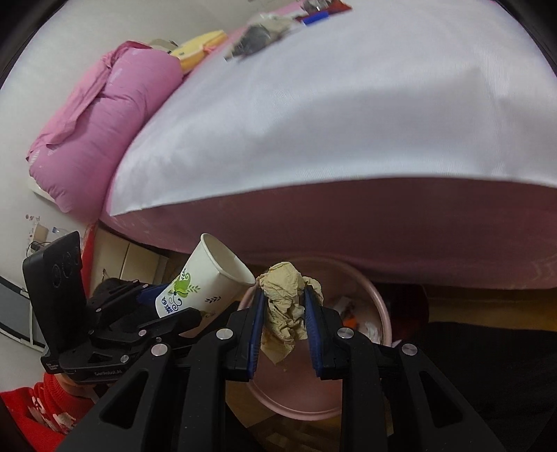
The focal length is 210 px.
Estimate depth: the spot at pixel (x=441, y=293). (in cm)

39.8

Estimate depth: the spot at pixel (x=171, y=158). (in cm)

24.9

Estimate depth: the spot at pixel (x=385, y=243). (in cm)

20.0

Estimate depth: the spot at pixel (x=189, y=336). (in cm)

16.8

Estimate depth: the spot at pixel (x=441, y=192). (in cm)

10.0

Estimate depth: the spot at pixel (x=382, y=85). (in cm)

9.4

